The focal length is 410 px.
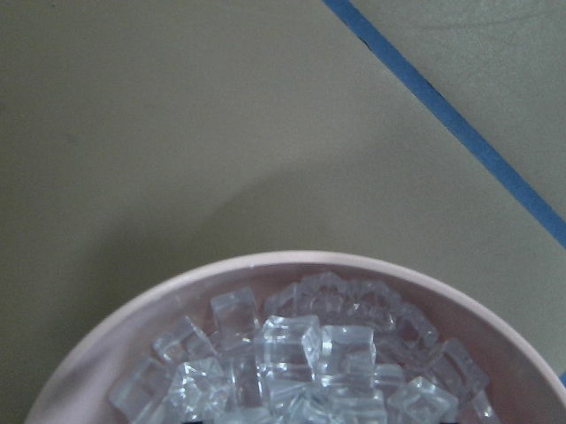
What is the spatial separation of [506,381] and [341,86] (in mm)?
157

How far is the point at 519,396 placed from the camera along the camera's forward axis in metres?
0.154

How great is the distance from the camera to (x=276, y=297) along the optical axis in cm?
19.1

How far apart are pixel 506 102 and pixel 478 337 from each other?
0.135m

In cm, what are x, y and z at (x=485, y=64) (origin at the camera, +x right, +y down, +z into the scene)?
(10.8, -7.9, 21.9)

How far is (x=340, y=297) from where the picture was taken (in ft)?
0.590

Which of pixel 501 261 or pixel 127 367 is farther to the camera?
pixel 501 261

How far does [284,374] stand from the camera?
0.556 feet

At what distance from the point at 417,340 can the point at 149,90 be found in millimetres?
185

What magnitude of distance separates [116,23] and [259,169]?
0.111 metres

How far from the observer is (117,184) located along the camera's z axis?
0.225 metres

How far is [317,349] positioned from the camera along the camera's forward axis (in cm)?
17.1

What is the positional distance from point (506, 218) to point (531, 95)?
6.7cm

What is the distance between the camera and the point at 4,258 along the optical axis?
0.748 ft

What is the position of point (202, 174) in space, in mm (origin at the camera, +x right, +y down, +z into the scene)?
(-44, -20, 224)

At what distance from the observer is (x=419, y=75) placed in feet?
0.720

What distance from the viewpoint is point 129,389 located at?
17.9cm

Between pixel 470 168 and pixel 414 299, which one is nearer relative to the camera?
pixel 414 299

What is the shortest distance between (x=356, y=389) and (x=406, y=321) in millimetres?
36

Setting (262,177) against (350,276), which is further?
(262,177)

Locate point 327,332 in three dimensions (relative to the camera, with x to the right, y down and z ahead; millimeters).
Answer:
(19, 52, 175)
